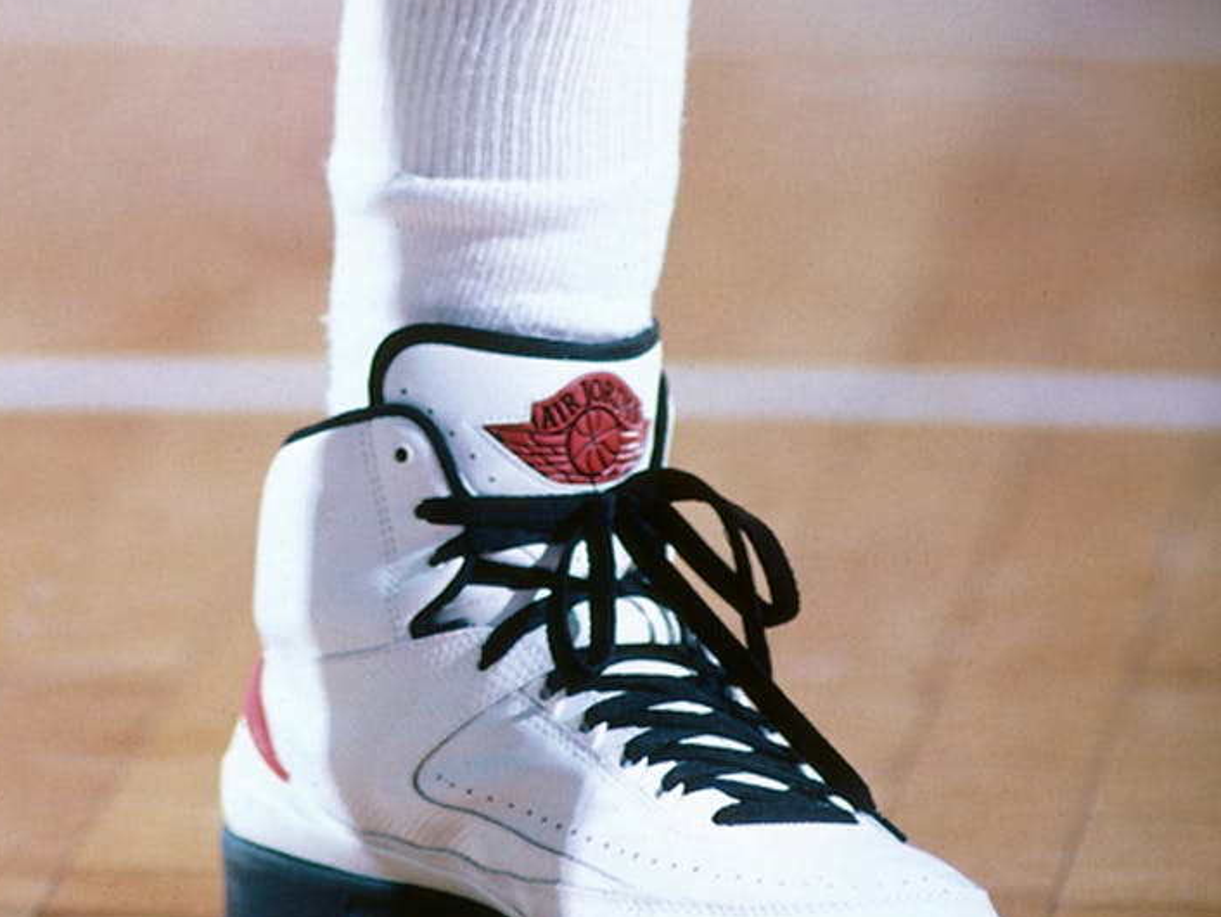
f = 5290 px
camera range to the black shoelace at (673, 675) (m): 1.819
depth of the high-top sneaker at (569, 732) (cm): 179.8
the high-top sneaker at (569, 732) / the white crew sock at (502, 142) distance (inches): 7.9
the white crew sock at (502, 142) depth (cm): 179.8
